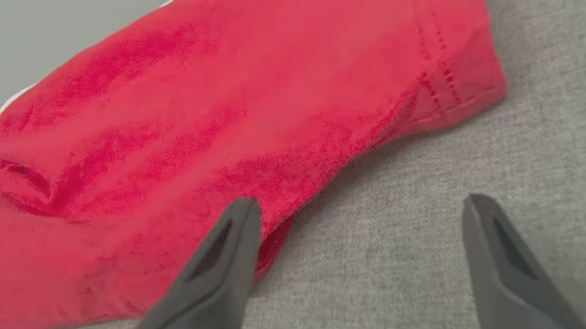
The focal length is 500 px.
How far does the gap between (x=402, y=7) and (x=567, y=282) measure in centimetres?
8.8

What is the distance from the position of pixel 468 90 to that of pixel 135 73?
154mm

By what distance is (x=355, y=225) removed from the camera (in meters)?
0.139

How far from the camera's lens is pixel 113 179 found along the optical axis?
7.96 inches

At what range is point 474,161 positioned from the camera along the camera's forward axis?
4.75 inches

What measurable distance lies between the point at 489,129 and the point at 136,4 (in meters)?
0.670

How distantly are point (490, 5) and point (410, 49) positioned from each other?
0.032m

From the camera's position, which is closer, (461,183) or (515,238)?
(515,238)

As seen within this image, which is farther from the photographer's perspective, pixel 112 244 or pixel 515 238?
pixel 112 244

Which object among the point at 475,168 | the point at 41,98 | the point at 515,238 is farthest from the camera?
the point at 41,98

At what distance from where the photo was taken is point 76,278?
0.583ft

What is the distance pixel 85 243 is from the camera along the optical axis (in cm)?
18.3

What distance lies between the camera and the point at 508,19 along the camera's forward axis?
133 mm

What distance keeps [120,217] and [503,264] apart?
141mm

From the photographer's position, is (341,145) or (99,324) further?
(99,324)

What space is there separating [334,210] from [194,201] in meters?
0.044

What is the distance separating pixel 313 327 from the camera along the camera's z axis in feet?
0.441

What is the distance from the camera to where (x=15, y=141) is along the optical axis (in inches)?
9.87

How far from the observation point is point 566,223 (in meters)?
0.099

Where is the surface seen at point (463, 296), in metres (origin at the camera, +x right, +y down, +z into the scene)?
(0.038, 0.030, 0.108)

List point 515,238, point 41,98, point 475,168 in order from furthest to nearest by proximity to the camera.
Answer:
point 41,98 > point 475,168 > point 515,238

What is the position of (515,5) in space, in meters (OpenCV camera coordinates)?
(0.062, -0.045, 0.134)

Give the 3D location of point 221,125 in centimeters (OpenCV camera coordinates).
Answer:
(-2.5, -1.4, 18.0)
